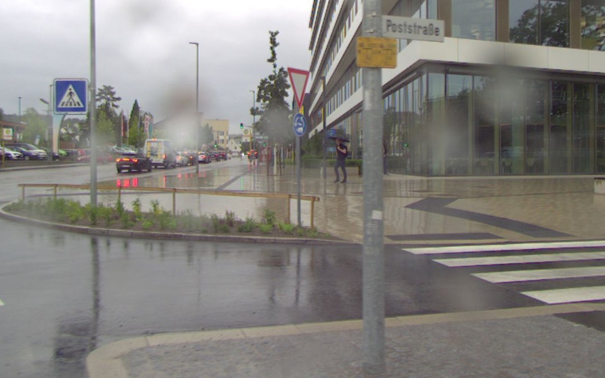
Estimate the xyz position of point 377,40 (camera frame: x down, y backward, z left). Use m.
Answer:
(-0.99, -4.10, -0.52)

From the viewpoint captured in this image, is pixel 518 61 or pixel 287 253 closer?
pixel 287 253

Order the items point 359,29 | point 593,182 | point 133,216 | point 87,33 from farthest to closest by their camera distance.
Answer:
point 593,182, point 87,33, point 133,216, point 359,29

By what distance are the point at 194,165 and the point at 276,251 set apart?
89.0 ft

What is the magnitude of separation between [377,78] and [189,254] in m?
7.43

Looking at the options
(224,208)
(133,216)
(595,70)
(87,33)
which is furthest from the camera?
(595,70)

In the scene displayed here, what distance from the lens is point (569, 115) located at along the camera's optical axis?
172ft

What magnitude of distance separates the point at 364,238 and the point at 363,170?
1.46 feet

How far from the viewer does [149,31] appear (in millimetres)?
13990

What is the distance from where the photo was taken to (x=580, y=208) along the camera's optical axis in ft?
43.3

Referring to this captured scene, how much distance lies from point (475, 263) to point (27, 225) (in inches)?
391

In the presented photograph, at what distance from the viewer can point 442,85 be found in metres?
4.25

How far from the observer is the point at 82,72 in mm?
13679

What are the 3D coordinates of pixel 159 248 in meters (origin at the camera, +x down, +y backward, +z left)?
(1.07, -10.88, 2.67)

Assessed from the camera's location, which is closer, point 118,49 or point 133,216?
point 133,216

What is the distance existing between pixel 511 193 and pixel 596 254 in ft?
24.7

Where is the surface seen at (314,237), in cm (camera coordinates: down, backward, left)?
(77, -995, -18)

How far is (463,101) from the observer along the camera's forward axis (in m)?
4.20

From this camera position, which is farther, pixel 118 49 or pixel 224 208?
pixel 118 49

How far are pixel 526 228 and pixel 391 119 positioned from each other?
24.3ft

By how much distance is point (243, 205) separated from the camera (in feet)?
39.9

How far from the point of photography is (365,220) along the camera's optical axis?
13.4ft

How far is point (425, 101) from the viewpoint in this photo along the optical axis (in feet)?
14.1
